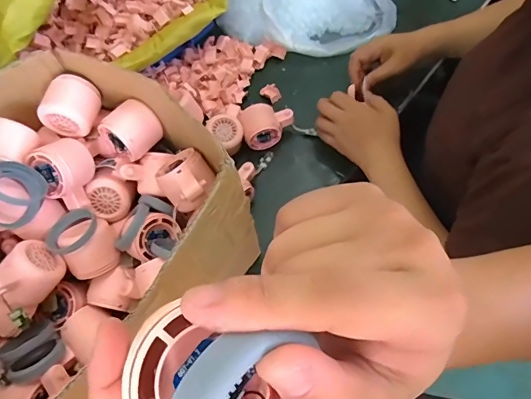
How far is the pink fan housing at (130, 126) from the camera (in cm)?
50.5
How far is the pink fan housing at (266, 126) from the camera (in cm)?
69.3
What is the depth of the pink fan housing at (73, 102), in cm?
49.8
